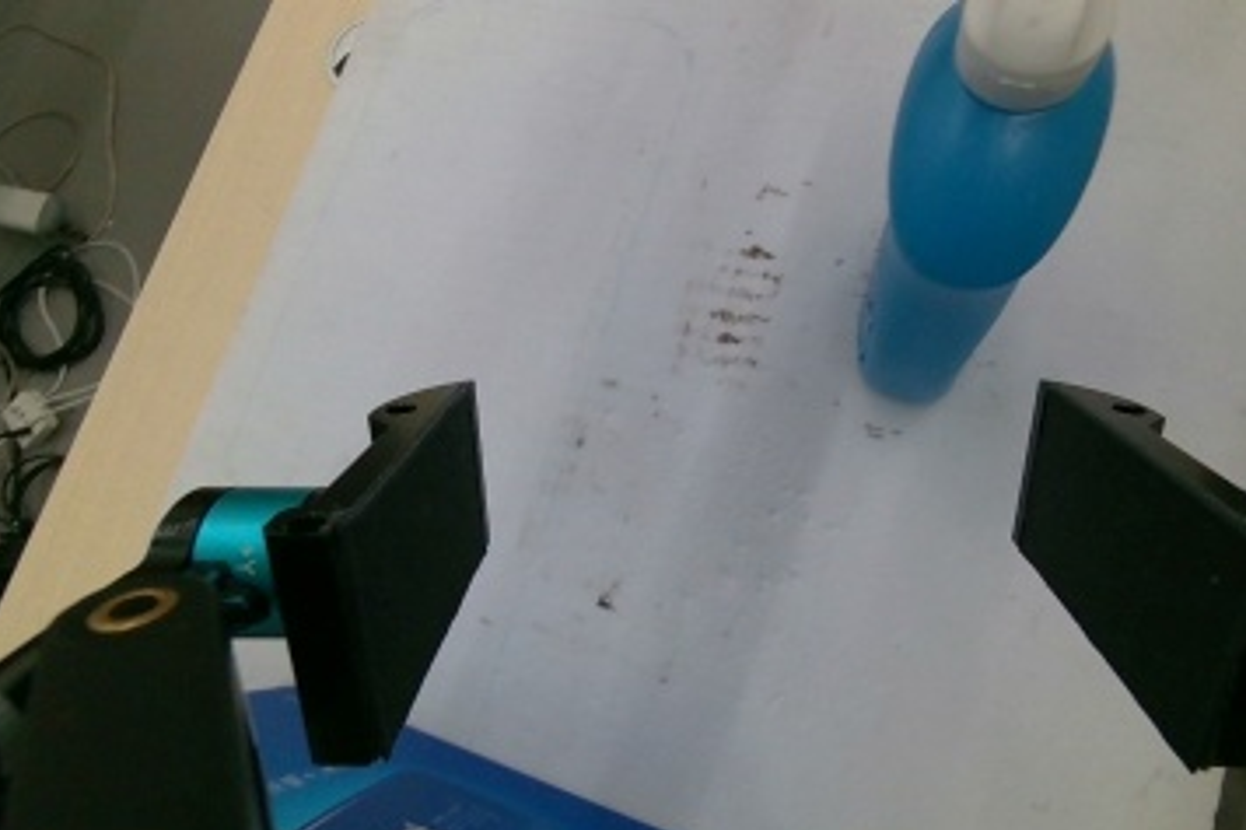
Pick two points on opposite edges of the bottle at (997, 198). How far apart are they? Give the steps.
True span ≈ 4.6 cm
Edge pixels: (892, 171), (1068, 216)
Span in pixels = √((1068 - 892)² + (216 - 171)²) = 182 px
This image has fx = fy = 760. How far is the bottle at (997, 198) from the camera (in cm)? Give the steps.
Depth = focal length × true span / span in pixels = 760 × 4.6 / 182 = 19.2 cm
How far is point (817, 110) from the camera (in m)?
0.381
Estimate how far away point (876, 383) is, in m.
0.337
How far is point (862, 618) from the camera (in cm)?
32.7
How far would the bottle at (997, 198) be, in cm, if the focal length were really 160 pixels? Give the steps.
Depth = focal length × true span / span in pixels = 160 × 4.6 / 182 = 4.0 cm
